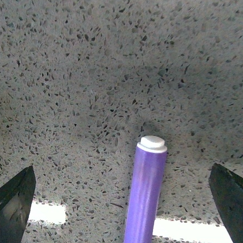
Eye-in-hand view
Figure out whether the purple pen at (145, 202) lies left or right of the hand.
Right
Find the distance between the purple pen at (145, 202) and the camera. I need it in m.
0.113m
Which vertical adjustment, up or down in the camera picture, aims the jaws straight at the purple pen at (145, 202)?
Down
